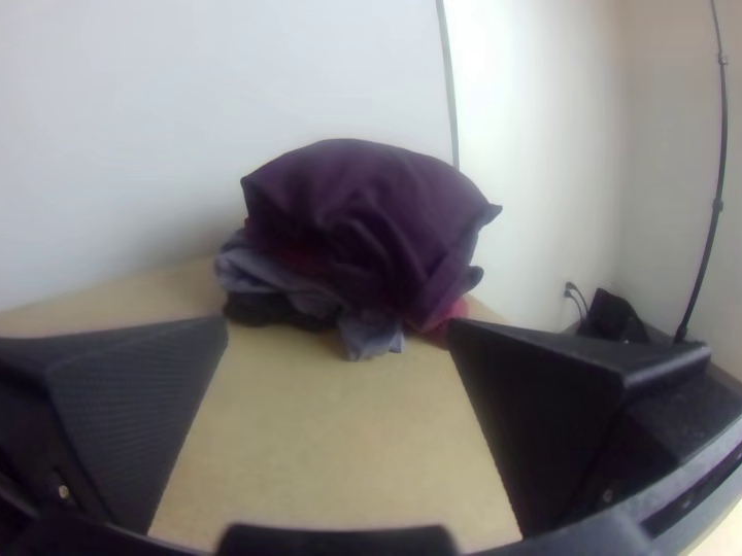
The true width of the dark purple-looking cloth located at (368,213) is 20.1 cm.
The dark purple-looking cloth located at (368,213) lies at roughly 27.1 cm from the camera.
